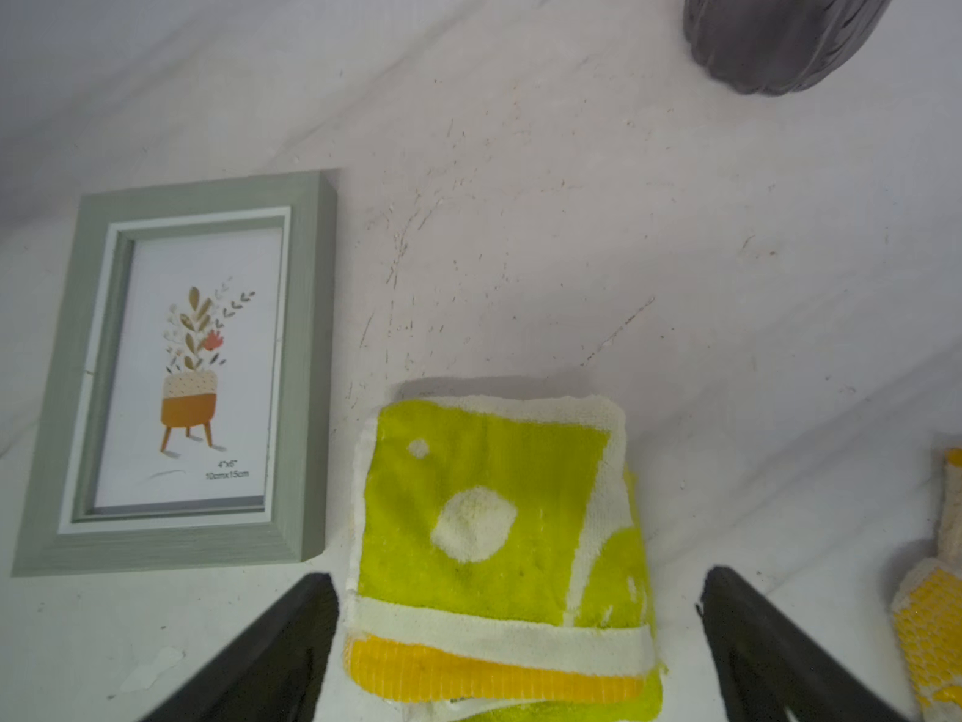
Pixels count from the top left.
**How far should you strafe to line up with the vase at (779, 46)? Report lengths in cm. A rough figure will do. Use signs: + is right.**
14

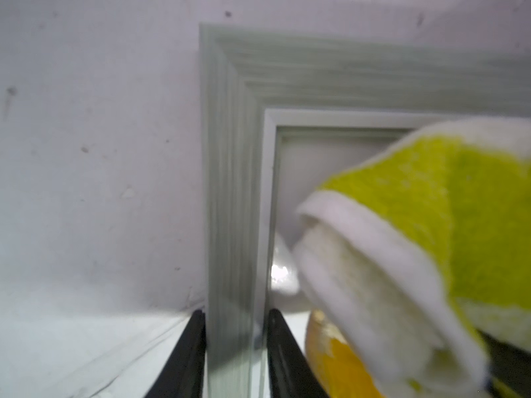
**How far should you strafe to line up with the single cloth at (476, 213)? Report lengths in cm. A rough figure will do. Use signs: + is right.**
6

